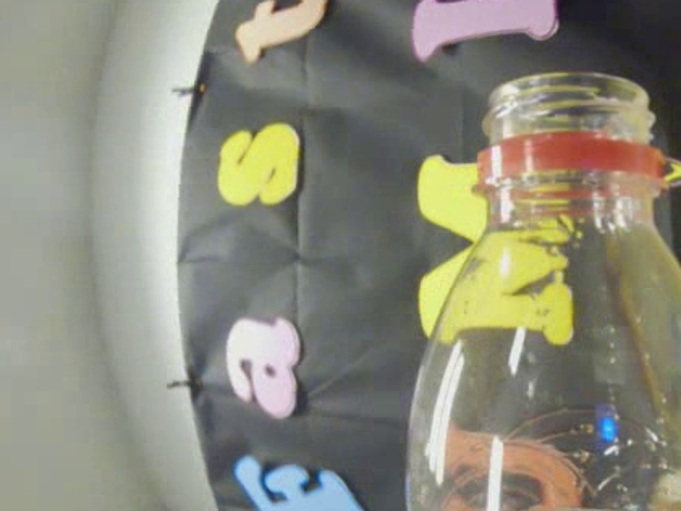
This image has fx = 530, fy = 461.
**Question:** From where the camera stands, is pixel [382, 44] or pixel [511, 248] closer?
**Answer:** pixel [511, 248]

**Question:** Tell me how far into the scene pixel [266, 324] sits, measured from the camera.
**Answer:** 1.18 m

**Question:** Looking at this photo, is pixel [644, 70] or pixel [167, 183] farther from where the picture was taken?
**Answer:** pixel [167, 183]

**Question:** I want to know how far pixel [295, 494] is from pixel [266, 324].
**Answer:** 0.45 m

